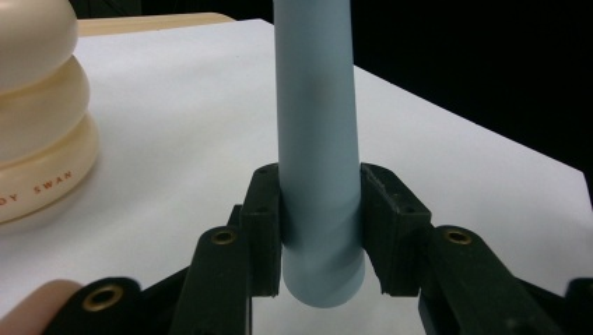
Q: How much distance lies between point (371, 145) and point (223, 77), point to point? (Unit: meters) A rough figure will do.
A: Somewhere around 0.17 m.
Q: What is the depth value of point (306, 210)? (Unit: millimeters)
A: Roughly 87 mm.
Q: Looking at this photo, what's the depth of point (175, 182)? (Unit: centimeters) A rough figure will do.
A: Maybe 20 cm.
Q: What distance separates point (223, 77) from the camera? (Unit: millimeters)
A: Its depth is about 314 mm.
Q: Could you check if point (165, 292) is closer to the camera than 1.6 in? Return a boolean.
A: False
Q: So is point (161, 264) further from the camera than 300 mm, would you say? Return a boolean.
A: False
